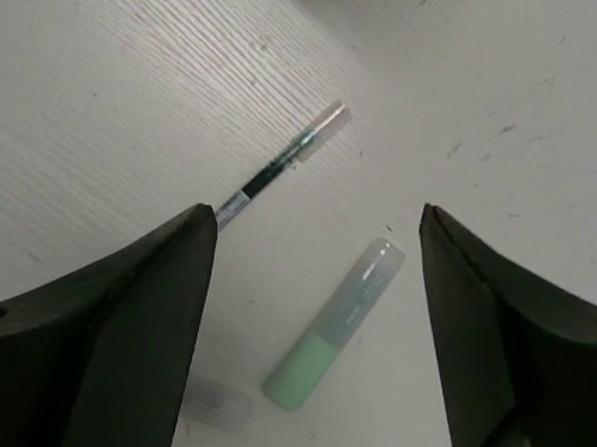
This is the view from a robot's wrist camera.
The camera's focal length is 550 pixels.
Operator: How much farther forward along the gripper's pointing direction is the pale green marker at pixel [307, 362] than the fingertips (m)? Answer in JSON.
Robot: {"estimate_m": 0.031}
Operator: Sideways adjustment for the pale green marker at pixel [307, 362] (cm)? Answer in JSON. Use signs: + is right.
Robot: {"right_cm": -1.4}
